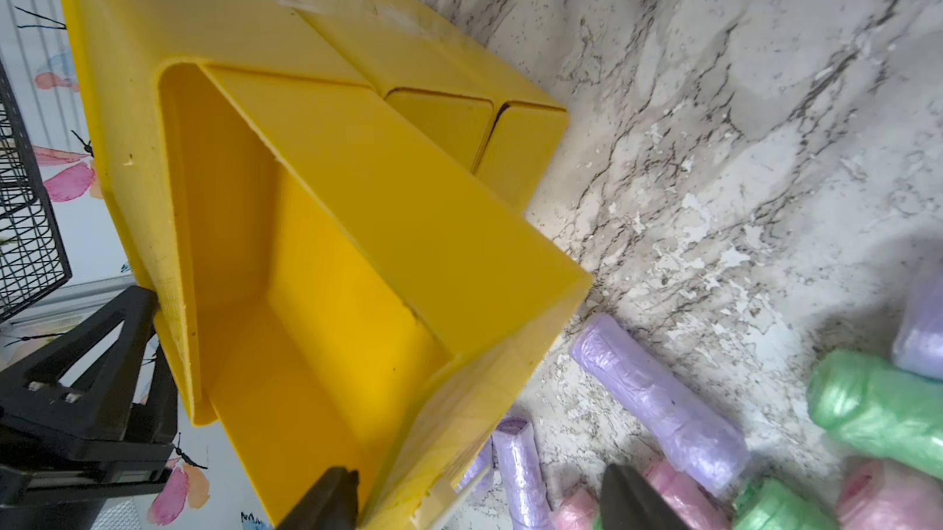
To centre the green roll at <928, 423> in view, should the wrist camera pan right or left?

right

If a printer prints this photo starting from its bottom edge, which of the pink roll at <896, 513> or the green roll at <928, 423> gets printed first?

the pink roll

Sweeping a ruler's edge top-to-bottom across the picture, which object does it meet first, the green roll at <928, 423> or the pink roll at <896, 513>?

the green roll

